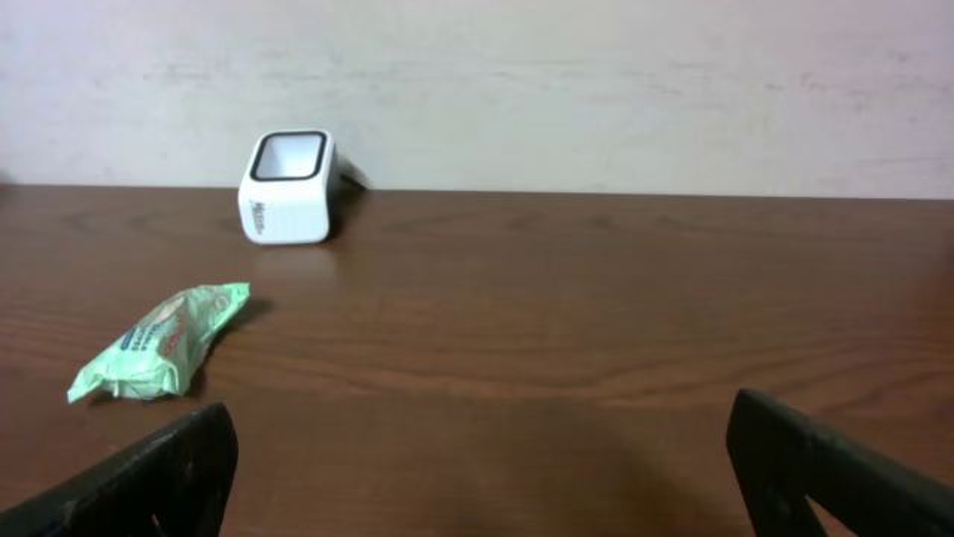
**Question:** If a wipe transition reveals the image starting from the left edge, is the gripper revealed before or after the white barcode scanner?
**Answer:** after

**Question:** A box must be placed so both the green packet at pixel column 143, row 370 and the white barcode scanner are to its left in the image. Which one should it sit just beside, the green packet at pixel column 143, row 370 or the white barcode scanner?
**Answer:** the white barcode scanner

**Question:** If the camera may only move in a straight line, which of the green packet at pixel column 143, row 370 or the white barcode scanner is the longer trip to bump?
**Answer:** the white barcode scanner

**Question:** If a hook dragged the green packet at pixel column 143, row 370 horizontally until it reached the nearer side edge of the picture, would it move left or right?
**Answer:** left

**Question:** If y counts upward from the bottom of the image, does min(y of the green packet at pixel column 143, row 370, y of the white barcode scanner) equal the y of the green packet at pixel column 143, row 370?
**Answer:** yes

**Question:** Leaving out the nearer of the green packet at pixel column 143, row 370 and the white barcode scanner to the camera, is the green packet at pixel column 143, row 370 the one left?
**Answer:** no

